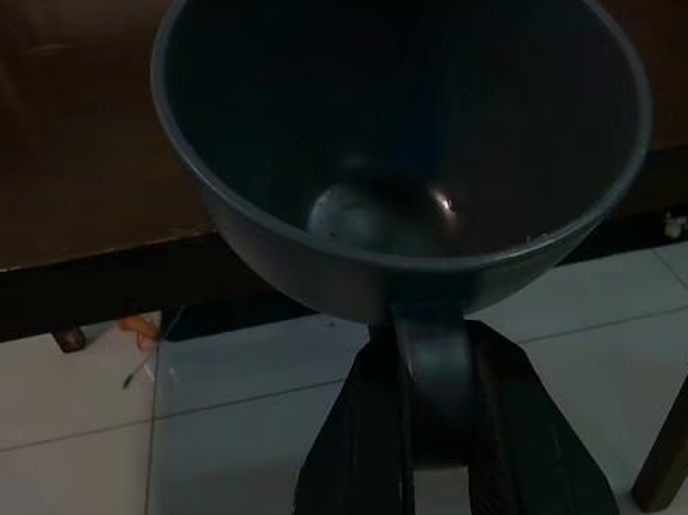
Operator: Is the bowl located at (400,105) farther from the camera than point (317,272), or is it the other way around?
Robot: The bowl located at (400,105).
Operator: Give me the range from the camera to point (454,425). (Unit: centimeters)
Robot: 9 cm.
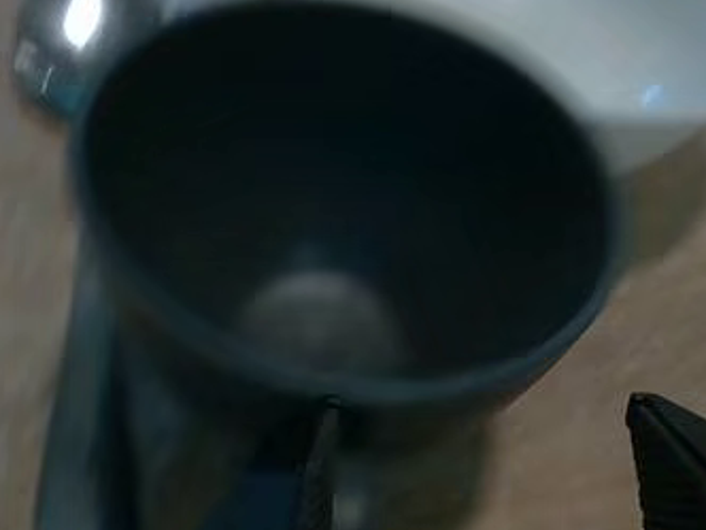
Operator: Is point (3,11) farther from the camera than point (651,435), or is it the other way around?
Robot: Point (3,11).
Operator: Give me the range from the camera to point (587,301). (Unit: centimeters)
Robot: 12 cm.
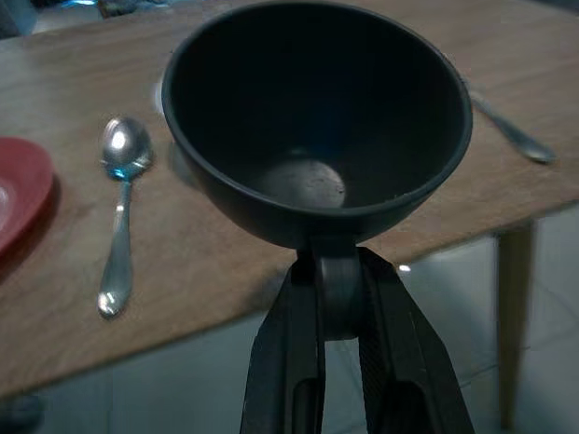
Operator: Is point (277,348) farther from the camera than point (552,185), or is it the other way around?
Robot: Point (552,185).
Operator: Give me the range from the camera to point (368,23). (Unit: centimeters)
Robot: 13 cm.
